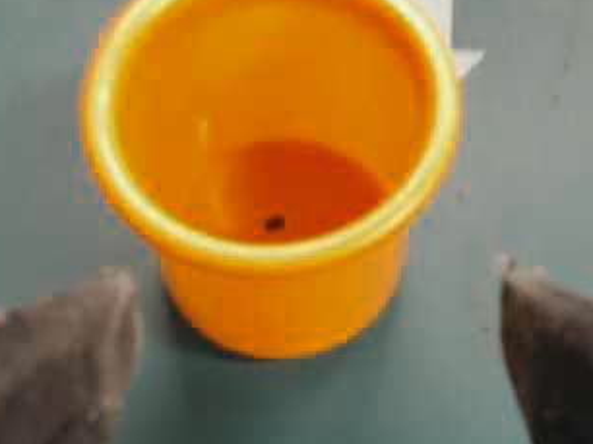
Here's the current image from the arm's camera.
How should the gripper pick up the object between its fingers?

Close gently on its outer sides.

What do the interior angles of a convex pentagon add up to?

The interior angles of a convex pentagon add up to 540 degrees.

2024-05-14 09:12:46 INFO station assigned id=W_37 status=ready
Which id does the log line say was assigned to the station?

W_37

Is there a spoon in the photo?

No, there is no spoon in view.

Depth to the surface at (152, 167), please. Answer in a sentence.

The surface at (152, 167) sits about 21.8 cm away.

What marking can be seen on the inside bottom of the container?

There is a small dark spot on the inside bottom.

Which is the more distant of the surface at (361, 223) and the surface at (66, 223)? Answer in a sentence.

The surface at (66, 223), it's more distant.

